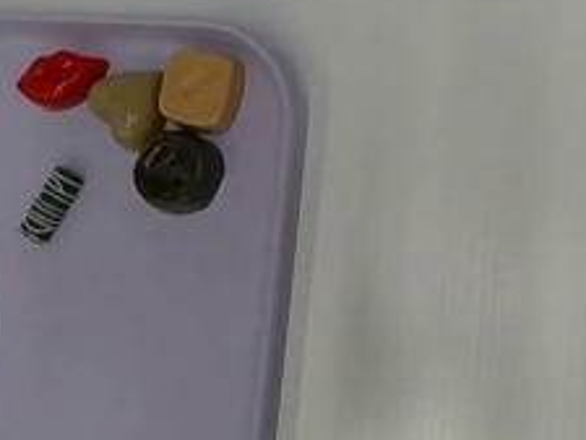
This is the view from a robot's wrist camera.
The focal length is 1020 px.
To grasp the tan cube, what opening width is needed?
27 mm

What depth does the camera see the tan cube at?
336 mm

